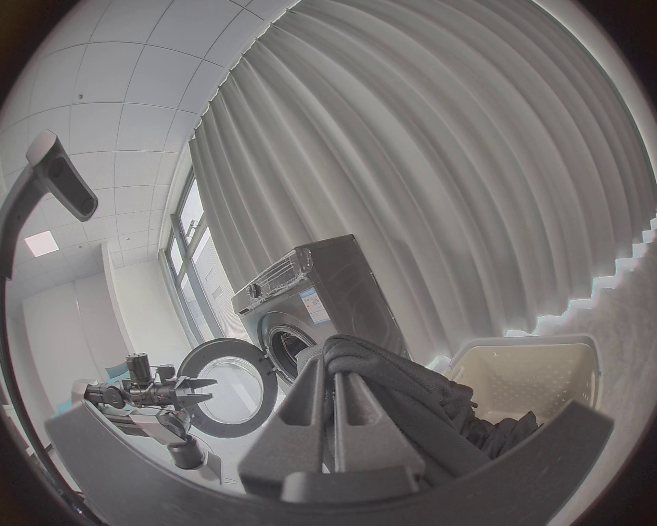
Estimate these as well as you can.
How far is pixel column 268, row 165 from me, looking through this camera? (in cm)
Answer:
111
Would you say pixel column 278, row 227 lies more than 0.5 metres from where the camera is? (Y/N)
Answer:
Y
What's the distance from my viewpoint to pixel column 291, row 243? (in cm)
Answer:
109
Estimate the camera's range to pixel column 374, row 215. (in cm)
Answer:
85
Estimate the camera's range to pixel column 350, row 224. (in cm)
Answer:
85
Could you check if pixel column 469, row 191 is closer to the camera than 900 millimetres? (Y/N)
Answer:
Y
